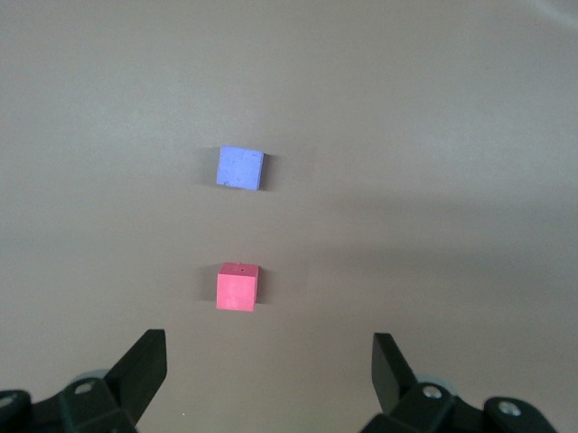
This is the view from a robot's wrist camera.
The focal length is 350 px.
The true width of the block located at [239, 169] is 6.3cm.
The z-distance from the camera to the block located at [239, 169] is 52.4cm.
